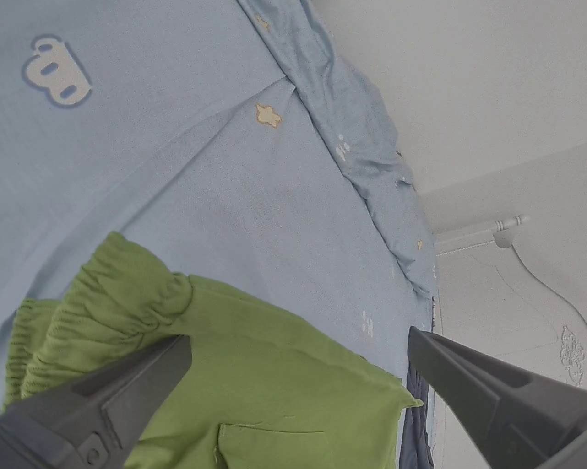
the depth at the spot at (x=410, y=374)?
The spot at (x=410, y=374) sits 46.2 cm from the camera.
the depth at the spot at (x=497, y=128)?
The spot at (x=497, y=128) sits 108.2 cm from the camera.
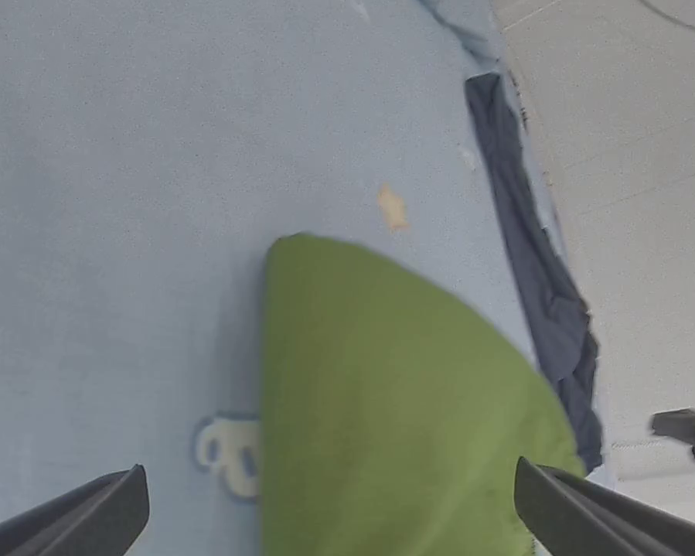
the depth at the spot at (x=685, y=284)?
The spot at (x=685, y=284) sits 70.0 cm from the camera.
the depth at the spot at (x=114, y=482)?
The spot at (x=114, y=482) sits 7.4 cm from the camera.
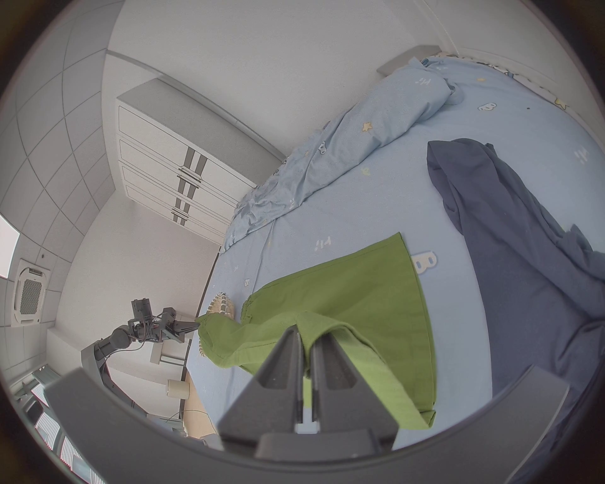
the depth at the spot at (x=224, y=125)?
The spot at (x=224, y=125) sits 121.8 cm from the camera.
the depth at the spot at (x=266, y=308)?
The spot at (x=266, y=308) sits 42.1 cm from the camera.
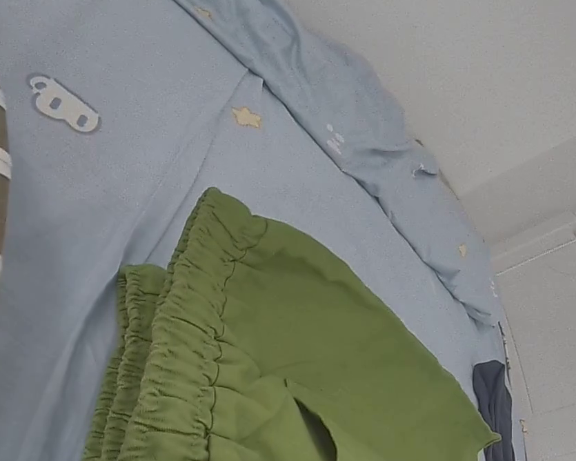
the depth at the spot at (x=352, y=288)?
The spot at (x=352, y=288) sits 20.8 cm from the camera.
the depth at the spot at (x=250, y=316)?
The spot at (x=250, y=316) sits 16.9 cm from the camera.
